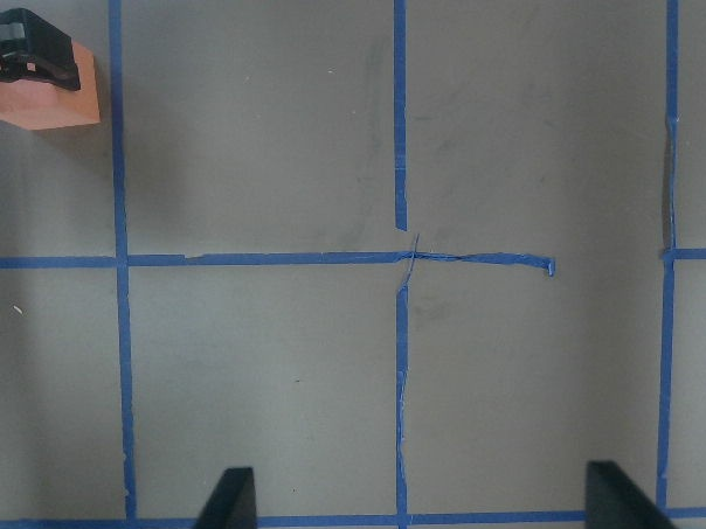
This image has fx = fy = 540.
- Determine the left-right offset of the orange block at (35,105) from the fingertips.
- Left 27.1 centimetres.
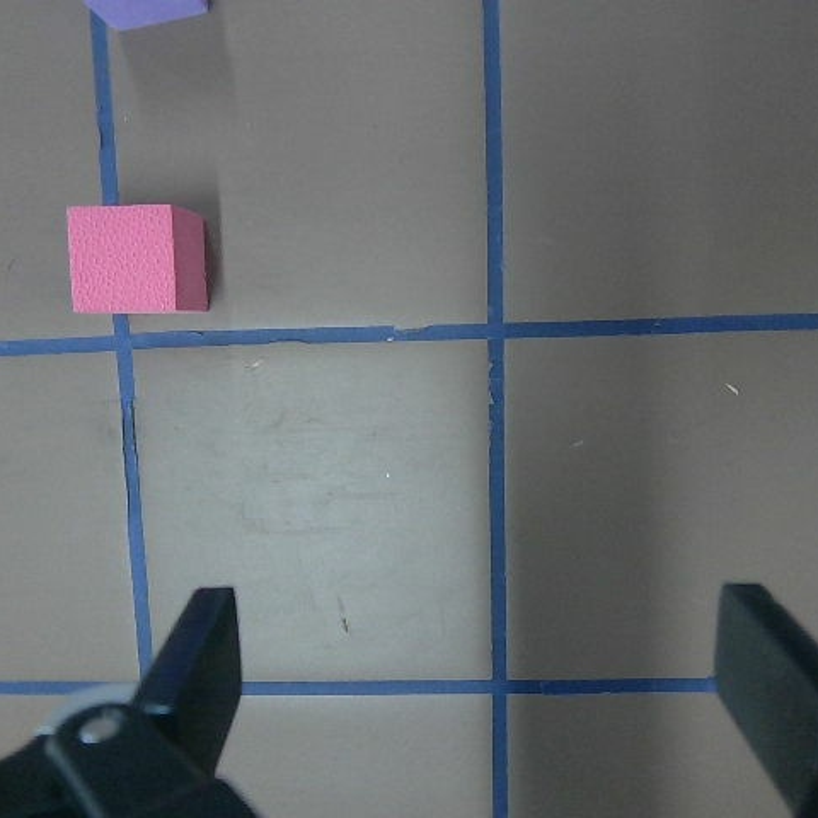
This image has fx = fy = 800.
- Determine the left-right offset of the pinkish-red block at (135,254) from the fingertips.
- Left 17.8 centimetres.
